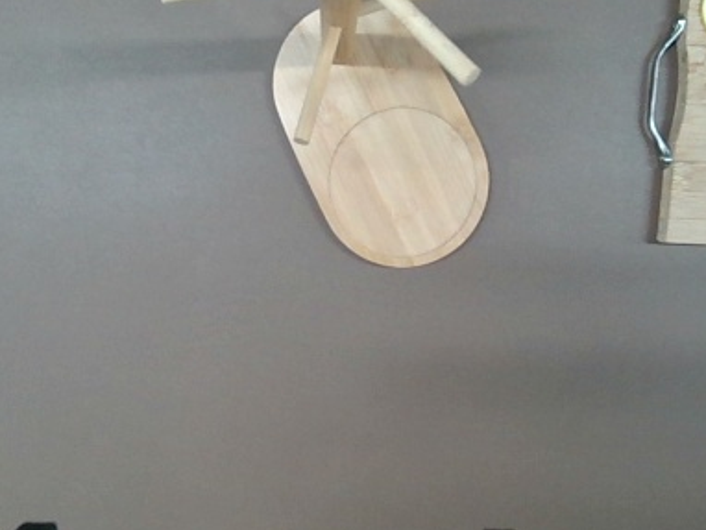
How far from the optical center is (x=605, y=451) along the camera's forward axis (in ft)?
2.033

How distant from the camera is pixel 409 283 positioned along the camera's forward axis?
0.600m

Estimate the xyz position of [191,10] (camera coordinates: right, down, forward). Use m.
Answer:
(-0.129, -0.203, 0.573)

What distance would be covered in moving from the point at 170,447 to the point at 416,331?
0.234 metres

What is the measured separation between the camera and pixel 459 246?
598mm

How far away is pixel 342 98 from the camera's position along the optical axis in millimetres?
575

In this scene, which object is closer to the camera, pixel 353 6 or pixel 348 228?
pixel 353 6

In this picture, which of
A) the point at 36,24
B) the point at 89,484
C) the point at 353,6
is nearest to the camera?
the point at 353,6

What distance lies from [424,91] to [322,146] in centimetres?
9.1

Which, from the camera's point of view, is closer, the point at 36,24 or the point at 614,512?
the point at 36,24

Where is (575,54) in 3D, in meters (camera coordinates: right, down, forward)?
(0.177, -0.168, 0.588)

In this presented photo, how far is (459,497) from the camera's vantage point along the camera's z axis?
2.030ft

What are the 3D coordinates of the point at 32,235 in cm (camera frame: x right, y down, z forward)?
(-26.7, -2.5, 58.3)

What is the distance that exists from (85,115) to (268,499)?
1.175 feet

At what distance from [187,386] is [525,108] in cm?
36.2

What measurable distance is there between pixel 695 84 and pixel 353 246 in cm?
29.6

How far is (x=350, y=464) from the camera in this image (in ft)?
2.009

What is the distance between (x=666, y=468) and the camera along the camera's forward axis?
0.623 m

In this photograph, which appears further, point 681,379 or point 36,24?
point 681,379

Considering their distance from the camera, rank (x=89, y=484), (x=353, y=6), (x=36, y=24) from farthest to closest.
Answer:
(x=89, y=484), (x=36, y=24), (x=353, y=6)

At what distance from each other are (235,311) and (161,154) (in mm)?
142

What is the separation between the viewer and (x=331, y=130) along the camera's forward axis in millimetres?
576

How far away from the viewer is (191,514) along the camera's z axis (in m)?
0.611
